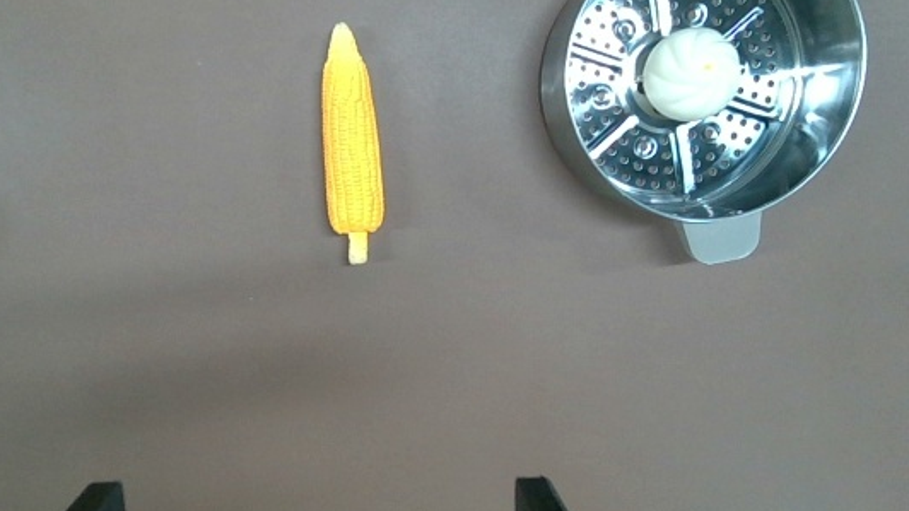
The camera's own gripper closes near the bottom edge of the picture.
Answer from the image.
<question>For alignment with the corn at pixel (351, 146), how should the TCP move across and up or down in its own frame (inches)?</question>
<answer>0.1 right, then 3.9 up</answer>
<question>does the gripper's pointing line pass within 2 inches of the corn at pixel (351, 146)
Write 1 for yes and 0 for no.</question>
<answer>0</answer>
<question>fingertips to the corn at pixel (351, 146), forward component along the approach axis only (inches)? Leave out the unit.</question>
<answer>16.3</answer>
